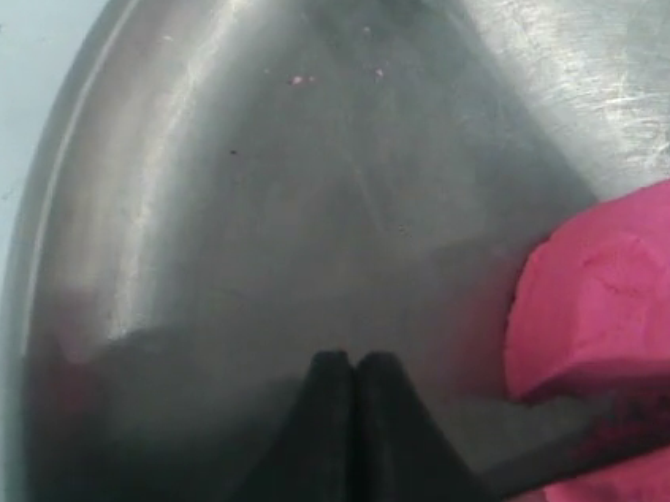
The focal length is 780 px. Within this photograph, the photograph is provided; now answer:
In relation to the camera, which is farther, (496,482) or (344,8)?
(344,8)

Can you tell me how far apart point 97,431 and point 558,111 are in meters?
0.111

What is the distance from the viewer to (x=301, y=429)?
0.305 feet

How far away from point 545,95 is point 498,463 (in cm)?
7.8

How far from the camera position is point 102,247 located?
12.1 cm

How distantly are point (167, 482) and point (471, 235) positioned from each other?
0.228 feet

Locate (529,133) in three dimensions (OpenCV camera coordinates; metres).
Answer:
(0.041, -0.024, 0.161)

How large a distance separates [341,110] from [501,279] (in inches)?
1.74

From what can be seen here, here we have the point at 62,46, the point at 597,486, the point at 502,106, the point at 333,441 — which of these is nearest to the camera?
the point at 333,441

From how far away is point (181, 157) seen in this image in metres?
0.132

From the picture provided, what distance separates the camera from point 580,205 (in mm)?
159

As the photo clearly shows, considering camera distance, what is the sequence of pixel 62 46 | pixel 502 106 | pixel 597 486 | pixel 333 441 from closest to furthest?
1. pixel 333 441
2. pixel 597 486
3. pixel 62 46
4. pixel 502 106

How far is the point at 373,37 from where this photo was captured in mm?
155

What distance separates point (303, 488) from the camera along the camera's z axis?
81 millimetres

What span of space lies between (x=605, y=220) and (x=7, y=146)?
0.329 feet

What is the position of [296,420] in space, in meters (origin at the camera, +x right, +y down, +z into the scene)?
(-0.005, 0.020, 0.095)

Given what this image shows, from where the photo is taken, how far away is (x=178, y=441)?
12.1cm

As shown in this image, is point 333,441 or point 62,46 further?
point 62,46

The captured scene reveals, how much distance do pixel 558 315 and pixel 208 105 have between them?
70 millimetres

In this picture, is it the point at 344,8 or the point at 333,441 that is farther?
the point at 344,8

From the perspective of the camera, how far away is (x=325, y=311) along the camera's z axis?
135 mm

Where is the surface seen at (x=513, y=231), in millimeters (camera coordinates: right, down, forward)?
(35, -4, 152)

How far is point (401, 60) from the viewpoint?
0.511 ft
